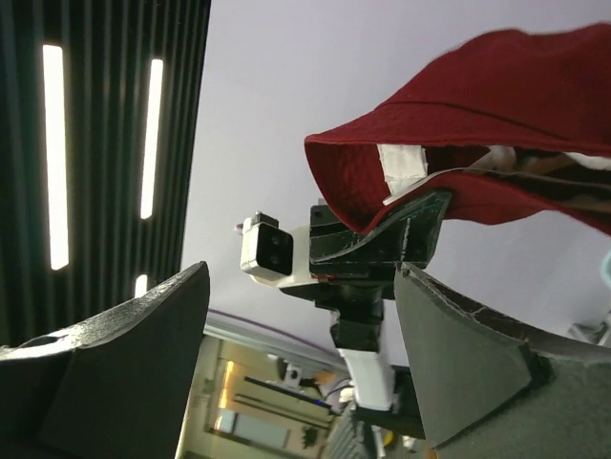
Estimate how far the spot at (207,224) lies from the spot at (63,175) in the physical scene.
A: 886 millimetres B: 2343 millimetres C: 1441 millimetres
C
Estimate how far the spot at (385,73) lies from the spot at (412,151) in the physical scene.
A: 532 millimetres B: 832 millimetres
A
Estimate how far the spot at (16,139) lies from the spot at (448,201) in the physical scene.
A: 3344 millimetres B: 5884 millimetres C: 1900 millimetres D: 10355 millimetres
C
